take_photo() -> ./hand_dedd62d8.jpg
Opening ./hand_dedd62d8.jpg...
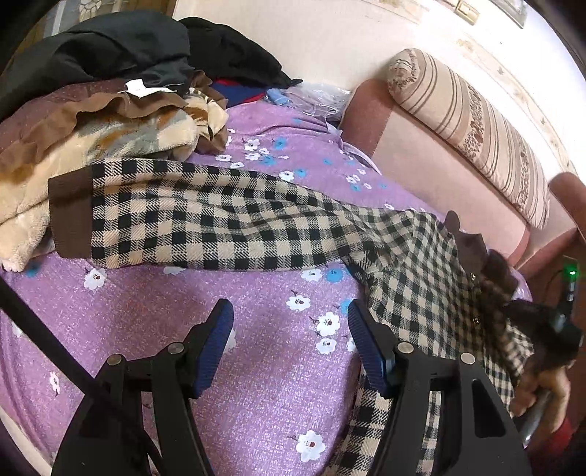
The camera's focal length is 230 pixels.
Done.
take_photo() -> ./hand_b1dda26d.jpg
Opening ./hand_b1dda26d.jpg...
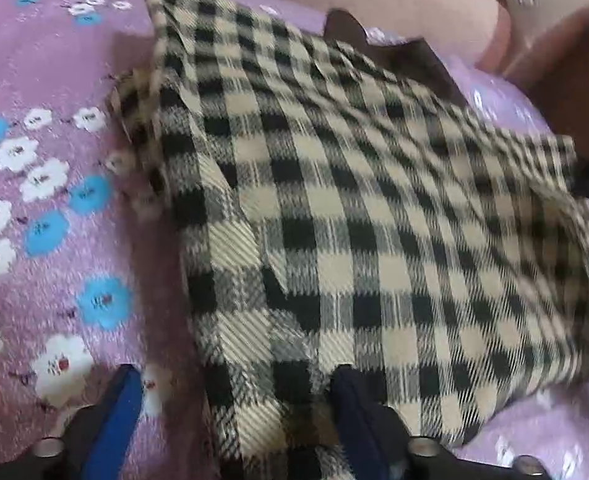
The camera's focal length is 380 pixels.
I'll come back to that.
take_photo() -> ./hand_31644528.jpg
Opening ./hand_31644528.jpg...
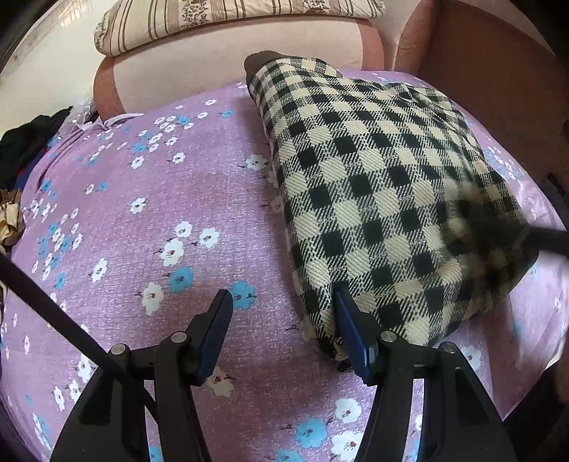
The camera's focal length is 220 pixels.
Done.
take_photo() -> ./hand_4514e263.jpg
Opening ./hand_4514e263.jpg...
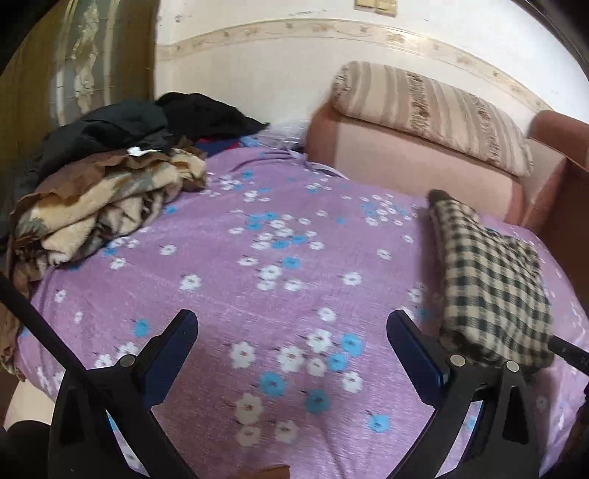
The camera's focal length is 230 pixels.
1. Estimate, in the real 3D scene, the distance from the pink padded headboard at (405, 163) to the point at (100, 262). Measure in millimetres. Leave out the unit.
784
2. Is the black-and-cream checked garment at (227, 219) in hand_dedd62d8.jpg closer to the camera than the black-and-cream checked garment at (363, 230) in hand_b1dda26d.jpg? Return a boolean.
False
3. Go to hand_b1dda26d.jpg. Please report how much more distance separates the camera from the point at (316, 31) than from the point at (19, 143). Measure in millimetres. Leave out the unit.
228
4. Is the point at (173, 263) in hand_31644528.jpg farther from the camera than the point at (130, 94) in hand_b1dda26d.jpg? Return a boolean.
False
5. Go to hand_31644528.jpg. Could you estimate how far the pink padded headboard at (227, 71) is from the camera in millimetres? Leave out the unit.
395
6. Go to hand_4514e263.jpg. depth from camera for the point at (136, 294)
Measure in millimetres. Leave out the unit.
223
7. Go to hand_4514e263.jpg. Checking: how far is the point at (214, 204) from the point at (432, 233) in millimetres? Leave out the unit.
447
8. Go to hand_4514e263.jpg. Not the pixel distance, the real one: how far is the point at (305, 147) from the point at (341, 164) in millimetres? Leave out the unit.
140
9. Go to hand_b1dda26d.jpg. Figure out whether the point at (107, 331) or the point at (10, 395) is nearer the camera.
point at (10, 395)
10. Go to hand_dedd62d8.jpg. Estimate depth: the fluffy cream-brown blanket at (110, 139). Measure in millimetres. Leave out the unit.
137
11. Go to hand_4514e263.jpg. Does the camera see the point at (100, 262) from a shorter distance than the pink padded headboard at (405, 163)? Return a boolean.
True
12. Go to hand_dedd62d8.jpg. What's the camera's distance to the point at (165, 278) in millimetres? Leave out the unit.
181
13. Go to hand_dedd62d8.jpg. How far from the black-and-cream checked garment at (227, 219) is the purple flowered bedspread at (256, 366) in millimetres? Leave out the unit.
147
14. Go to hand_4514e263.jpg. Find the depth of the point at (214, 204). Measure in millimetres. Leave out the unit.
427
